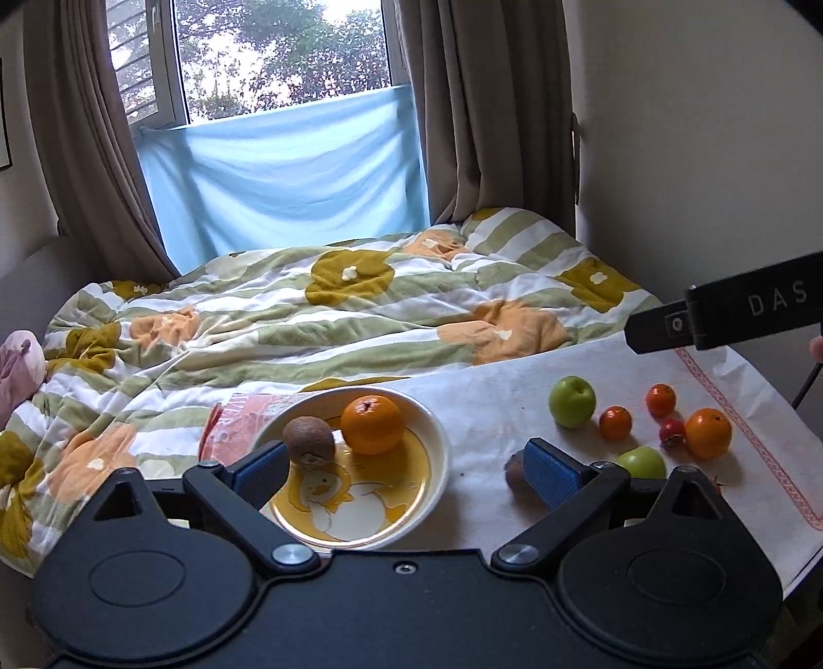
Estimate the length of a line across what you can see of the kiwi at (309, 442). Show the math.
Real size: about 5.1 cm
Edges: (302, 416), (316, 466)
Size in the image = sqrt((316 - 302)^2 + (466 - 416)^2) = 52 px
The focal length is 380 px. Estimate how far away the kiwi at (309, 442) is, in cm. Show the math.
Distance = focal length * real size / size in the image = 380 * 5.1 / 52 = 37.3 cm
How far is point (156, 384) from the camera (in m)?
0.838
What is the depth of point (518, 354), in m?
0.774
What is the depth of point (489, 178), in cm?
121.4
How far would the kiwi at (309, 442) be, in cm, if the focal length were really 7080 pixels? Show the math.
Distance = focal length * real size / size in the image = 7080 * 5.1 / 52 = 694.4 cm
